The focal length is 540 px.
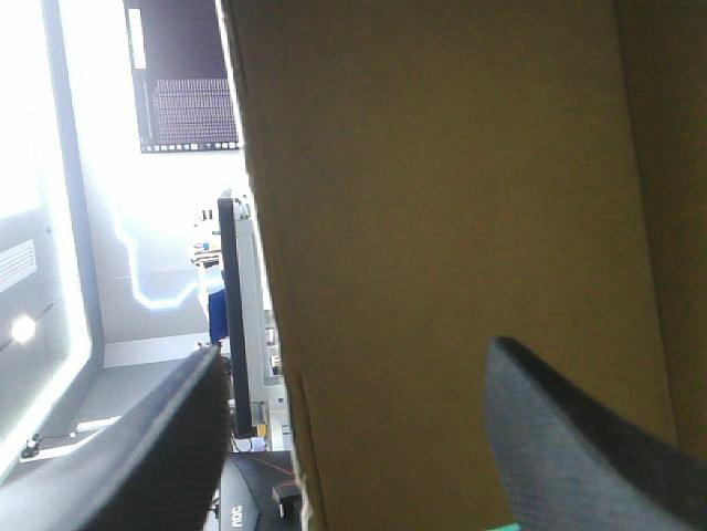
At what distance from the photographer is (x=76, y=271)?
389.2cm

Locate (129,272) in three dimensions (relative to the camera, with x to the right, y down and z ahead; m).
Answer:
(-1.599, 0.251, 4.010)

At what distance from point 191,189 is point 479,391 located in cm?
412.8

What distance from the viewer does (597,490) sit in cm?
7.0

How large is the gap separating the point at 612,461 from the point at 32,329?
4071 millimetres

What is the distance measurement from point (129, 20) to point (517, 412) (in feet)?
14.47

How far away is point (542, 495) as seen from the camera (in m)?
0.09

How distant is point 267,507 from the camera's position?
1.82 meters

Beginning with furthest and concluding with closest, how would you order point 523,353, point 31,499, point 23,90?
point 23,90, point 523,353, point 31,499

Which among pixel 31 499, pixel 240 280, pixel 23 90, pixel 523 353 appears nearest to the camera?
pixel 31 499

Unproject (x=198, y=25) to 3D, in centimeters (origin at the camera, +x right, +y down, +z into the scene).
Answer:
(-110.5, -155.8, 403.8)

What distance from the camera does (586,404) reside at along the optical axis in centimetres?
8.9

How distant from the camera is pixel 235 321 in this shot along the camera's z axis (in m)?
1.62

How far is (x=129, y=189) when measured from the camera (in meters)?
3.97

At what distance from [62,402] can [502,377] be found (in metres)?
4.16

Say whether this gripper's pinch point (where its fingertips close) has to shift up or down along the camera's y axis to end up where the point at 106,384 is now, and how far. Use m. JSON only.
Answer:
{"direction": "down", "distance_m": 1.001}

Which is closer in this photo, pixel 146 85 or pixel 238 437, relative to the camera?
pixel 238 437

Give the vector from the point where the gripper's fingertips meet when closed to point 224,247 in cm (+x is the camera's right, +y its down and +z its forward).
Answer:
(-36.6, -0.5, 148.4)

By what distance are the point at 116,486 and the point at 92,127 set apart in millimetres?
4285

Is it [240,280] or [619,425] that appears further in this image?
[240,280]

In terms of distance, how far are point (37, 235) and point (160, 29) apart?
167.3cm

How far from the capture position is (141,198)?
399.7 centimetres

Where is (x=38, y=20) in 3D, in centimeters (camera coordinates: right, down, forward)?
(-208.0, -145.9, 369.5)

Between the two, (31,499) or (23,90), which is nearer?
(31,499)

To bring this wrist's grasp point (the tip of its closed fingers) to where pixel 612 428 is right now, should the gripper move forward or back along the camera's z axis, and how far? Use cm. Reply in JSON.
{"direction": "back", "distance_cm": 3.9}

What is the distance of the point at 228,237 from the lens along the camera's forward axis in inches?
63.15

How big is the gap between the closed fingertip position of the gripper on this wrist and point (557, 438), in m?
0.05
